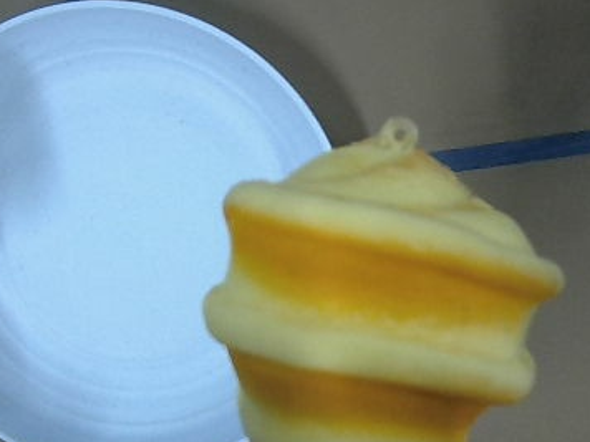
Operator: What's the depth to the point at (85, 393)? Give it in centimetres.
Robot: 35
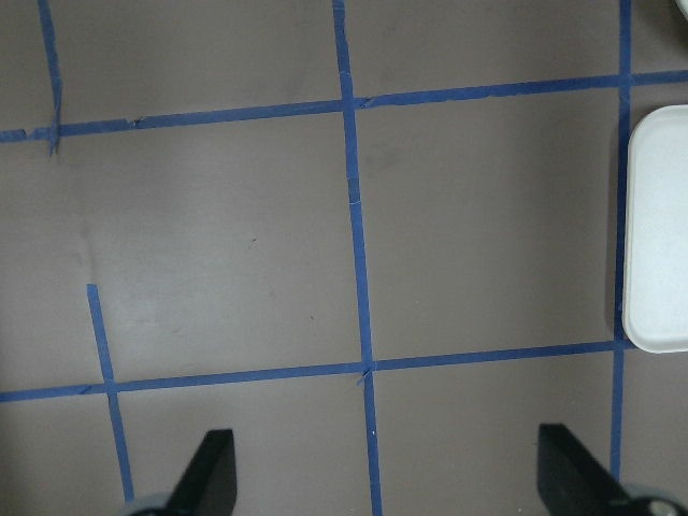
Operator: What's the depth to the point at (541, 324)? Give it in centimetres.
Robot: 47
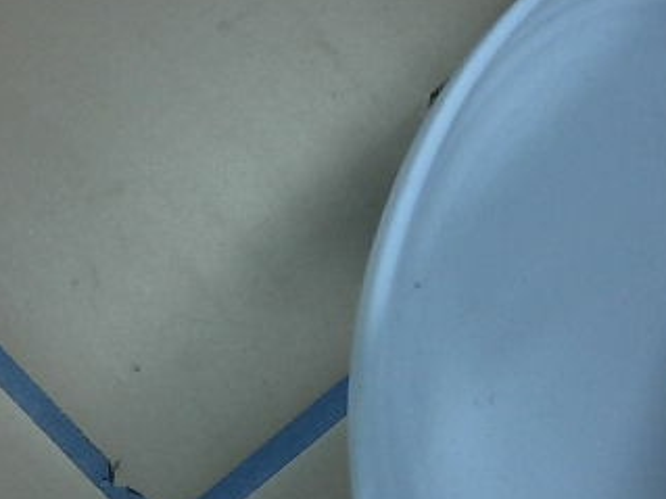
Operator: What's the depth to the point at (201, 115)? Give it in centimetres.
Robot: 28
